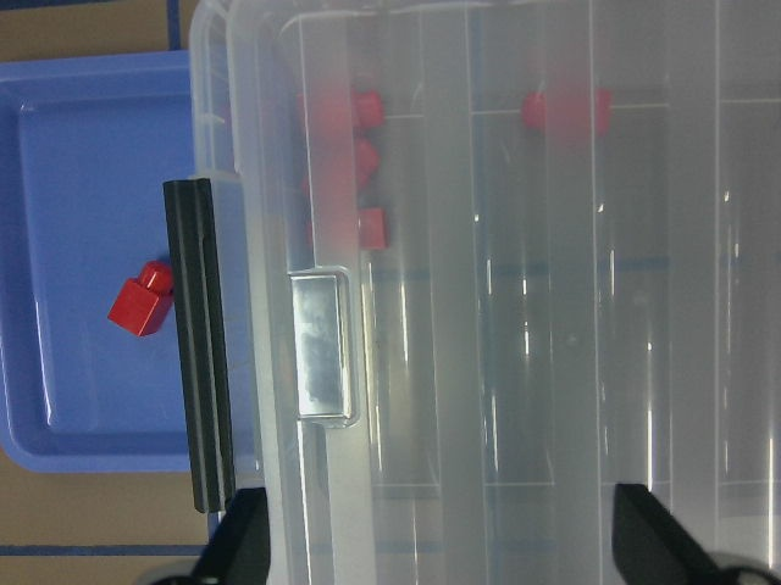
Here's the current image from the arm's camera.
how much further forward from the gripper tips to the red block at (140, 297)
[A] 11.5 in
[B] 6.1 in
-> [A]
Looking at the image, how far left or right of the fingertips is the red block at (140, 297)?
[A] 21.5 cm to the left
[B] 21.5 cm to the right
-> [A]
